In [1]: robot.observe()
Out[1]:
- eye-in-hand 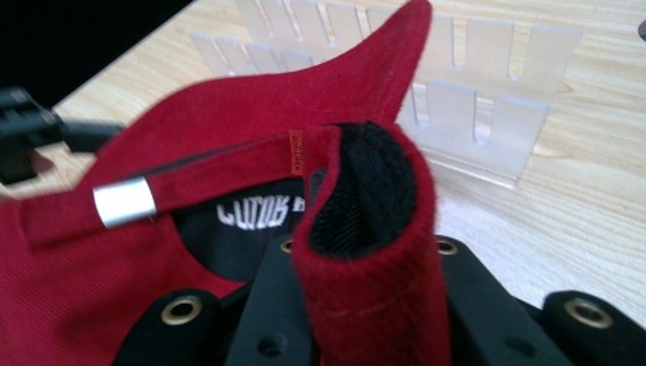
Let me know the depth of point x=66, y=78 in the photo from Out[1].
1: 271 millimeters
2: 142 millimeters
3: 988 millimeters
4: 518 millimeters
4
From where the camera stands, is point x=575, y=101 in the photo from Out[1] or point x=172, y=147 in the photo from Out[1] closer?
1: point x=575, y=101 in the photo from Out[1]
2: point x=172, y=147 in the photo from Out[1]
2
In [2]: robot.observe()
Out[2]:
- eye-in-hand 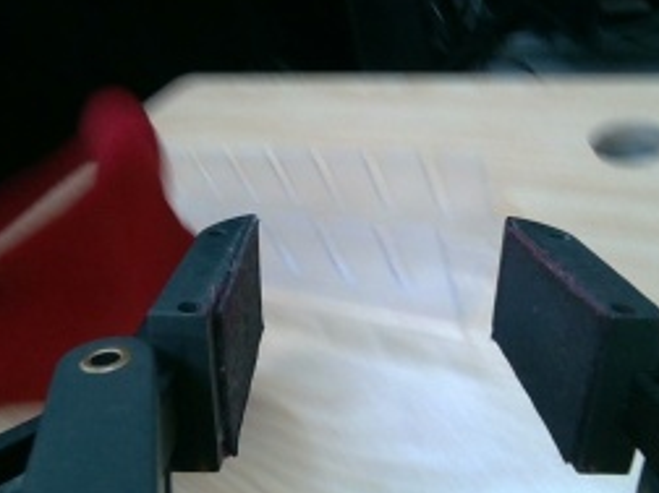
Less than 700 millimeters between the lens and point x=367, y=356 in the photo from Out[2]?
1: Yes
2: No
1
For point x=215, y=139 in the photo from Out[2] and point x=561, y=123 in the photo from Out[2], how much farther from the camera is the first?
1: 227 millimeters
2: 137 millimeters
2
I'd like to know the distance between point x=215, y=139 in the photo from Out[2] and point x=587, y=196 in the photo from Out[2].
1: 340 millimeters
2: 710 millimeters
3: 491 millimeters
1
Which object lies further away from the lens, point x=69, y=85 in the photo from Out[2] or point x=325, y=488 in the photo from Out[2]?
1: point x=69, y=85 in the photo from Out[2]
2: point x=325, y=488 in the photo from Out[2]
1
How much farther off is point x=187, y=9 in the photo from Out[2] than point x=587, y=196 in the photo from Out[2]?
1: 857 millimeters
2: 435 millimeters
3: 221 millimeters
1
